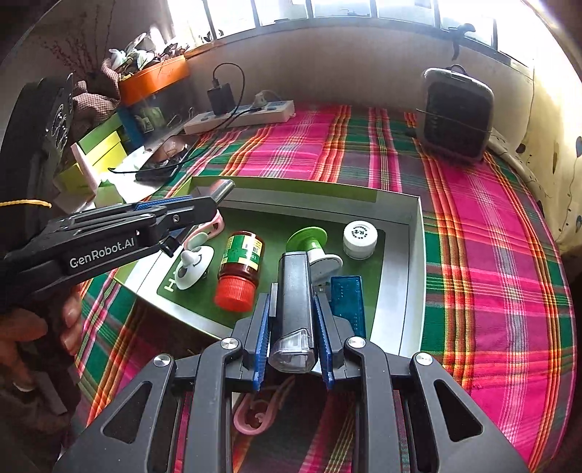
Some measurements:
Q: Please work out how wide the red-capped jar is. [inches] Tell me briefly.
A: 1.1 inches or so.
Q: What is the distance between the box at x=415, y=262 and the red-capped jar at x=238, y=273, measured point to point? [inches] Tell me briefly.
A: Somewhere around 5.1 inches.
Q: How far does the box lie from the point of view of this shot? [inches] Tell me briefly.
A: The camera is 5.8 inches from the box.
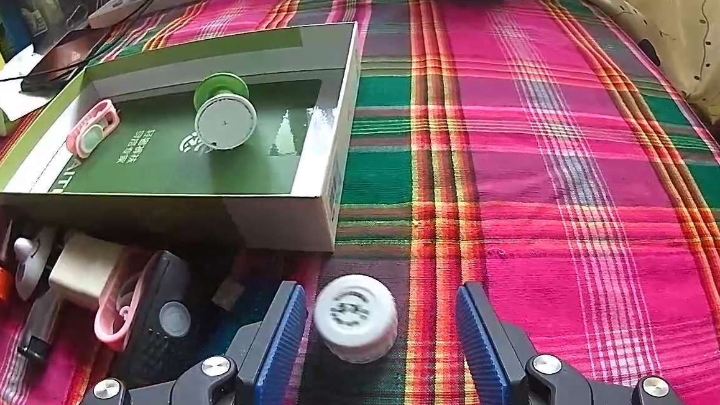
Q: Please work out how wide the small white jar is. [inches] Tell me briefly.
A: 1.1 inches or so.
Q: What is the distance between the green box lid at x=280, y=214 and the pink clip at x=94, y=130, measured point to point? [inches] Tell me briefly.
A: Somewhere around 7.5 inches.
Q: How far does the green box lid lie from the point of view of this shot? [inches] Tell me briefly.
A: The camera is 5.4 inches from the green box lid.
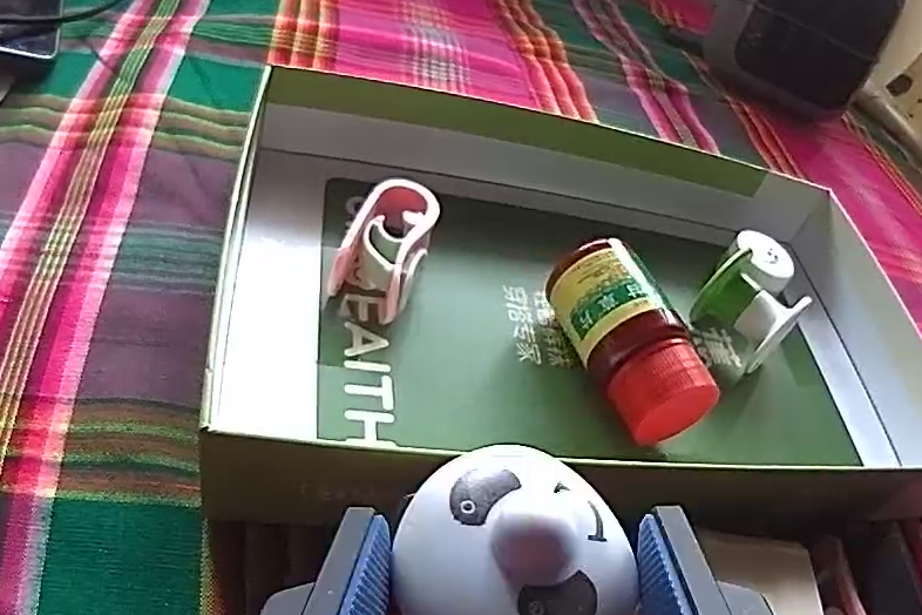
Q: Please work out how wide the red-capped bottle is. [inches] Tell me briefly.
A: 1.2 inches or so.
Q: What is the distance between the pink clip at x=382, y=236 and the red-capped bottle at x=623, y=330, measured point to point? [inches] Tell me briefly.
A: Somewhere around 3.0 inches.
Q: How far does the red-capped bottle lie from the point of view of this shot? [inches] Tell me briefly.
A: The camera is 7.8 inches from the red-capped bottle.
